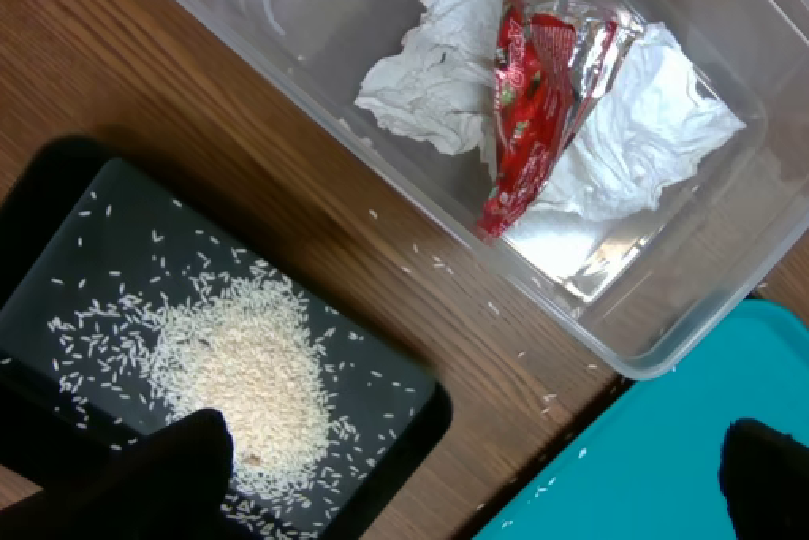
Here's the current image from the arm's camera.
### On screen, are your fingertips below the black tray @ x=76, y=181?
yes

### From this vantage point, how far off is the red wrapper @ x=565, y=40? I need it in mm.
approximately 241mm

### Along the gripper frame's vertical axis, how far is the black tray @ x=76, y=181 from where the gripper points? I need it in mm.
down by 21mm

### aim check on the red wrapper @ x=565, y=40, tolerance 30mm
no

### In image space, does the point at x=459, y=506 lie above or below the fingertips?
below

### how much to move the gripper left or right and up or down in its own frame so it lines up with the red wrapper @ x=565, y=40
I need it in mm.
right by 41mm / up by 57mm

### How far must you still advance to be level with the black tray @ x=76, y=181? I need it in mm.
approximately 220mm

